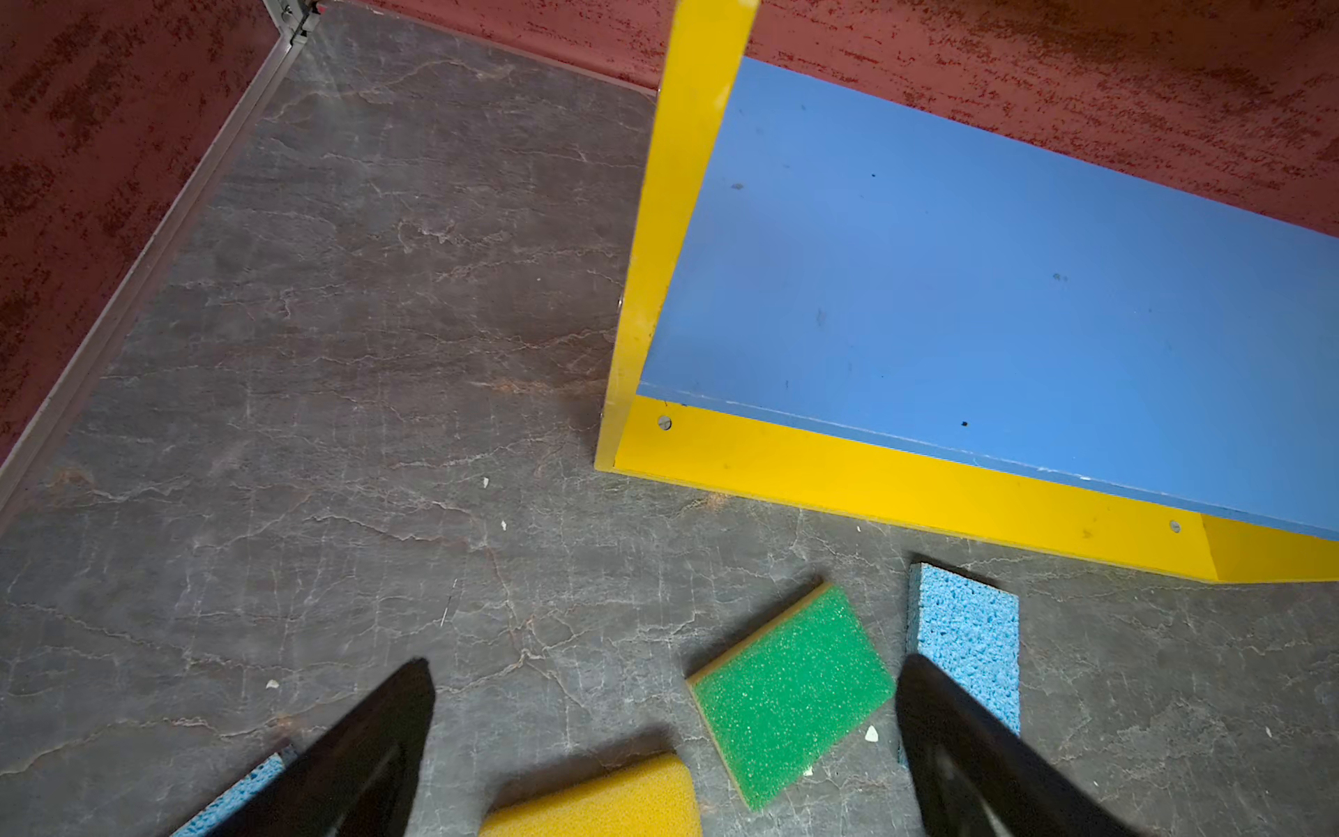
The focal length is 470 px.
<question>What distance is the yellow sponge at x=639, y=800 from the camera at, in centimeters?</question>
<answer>24.6</answer>
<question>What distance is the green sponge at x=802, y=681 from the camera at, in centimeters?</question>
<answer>28.5</answer>
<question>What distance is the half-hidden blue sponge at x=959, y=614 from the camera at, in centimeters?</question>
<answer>32.2</answer>
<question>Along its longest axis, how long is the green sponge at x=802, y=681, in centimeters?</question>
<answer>11.3</answer>
